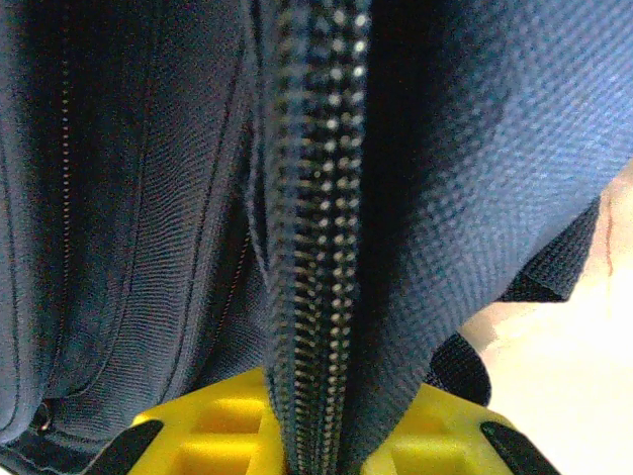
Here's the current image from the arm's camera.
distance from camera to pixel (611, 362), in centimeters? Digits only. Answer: 10.4
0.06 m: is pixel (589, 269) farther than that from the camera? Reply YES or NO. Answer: YES.
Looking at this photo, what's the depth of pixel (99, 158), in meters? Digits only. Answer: 0.112
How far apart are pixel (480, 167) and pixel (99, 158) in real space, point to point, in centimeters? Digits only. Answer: 10.5
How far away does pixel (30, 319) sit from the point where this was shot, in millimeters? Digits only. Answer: 117
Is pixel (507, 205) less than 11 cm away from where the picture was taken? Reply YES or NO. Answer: YES.
